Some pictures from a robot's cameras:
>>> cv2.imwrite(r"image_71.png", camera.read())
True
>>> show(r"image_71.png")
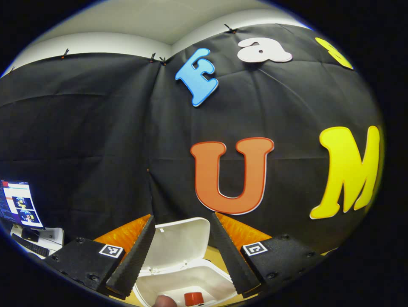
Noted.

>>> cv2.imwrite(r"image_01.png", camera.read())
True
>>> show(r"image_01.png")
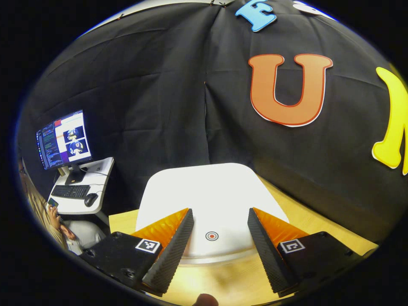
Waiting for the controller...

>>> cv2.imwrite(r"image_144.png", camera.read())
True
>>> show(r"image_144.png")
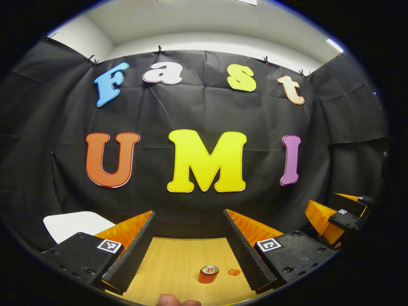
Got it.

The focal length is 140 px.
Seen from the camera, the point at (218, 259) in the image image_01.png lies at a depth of 106 millimeters.
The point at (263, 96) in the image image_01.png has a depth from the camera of 417 millimeters.
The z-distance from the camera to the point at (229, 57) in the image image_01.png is 466 millimeters.
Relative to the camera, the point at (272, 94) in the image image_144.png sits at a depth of 663 millimeters.
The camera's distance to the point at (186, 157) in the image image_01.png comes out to 802 millimeters.
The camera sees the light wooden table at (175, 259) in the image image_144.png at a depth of 416 millimeters.
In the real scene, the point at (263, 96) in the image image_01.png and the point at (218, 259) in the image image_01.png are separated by 521 millimeters, point to point.
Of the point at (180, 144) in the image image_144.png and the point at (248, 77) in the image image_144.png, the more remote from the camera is the point at (248, 77) in the image image_144.png.
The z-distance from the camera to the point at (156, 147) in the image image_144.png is 583 millimeters.
